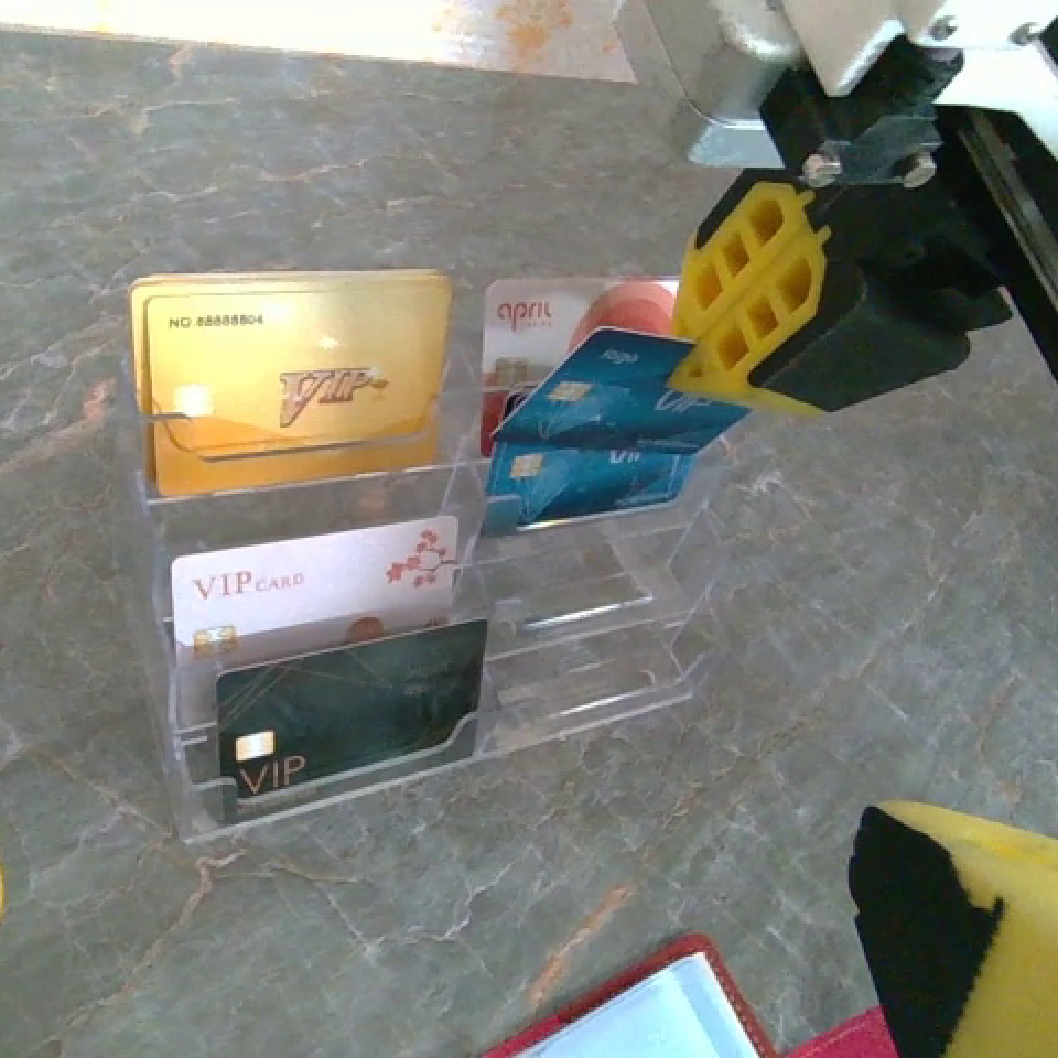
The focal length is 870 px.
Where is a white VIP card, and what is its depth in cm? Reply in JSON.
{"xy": [320, 578], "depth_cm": 24.6}
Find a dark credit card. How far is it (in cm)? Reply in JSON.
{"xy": [353, 706], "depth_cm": 25.7}
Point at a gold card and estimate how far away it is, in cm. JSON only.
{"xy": [292, 397], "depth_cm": 24.2}
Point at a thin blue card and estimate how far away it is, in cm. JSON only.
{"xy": [607, 382], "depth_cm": 24.1}
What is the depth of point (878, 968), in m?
0.089
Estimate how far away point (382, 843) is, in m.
0.268
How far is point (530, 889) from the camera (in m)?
0.273
